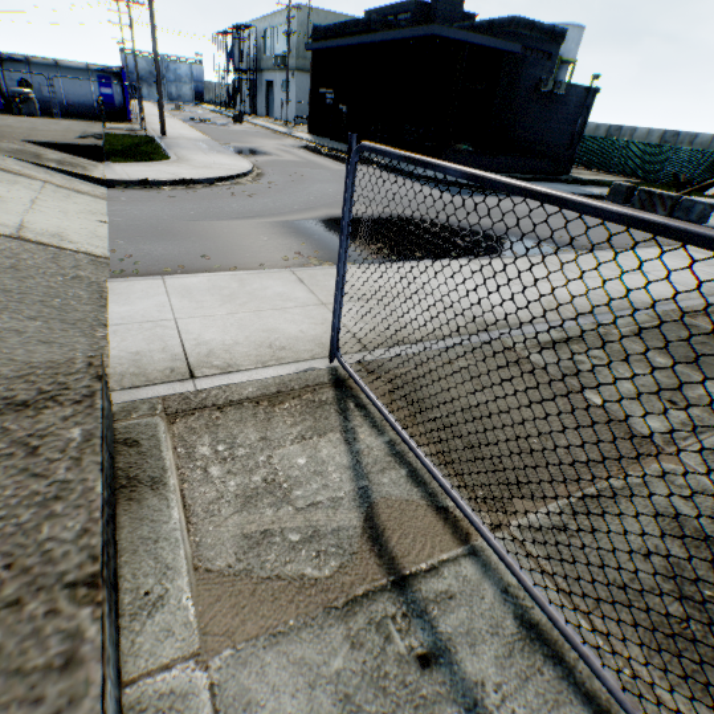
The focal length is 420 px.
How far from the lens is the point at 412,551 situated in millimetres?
2738

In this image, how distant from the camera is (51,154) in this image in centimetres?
1205

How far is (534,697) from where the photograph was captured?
2126 mm

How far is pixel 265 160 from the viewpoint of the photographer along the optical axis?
64.0 feet

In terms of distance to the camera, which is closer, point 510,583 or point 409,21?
point 510,583

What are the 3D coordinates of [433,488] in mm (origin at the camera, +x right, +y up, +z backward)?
(577, -990, -3221)

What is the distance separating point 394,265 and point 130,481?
5833 millimetres

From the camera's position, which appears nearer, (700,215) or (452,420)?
(452,420)

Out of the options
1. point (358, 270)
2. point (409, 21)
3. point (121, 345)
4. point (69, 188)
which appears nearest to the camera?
point (121, 345)

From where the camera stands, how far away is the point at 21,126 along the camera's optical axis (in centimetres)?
1526

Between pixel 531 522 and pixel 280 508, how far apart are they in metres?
1.78

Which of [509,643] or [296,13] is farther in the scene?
[296,13]

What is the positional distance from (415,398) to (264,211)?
8.58 m

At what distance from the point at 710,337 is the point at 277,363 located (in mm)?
6460

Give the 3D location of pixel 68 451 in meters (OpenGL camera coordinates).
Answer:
(-1.69, -0.55, -2.47)

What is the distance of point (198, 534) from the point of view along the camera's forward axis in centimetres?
266

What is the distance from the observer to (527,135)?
25.1 m

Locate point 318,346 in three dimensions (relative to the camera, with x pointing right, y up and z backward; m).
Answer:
(-0.45, 0.12, -4.86)

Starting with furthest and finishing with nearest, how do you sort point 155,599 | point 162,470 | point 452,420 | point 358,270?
point 358,270 → point 452,420 → point 162,470 → point 155,599

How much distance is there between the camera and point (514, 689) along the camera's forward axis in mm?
2144

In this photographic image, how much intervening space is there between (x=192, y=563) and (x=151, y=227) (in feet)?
26.6

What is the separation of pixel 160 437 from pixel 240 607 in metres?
1.55

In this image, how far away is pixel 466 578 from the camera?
2.63m
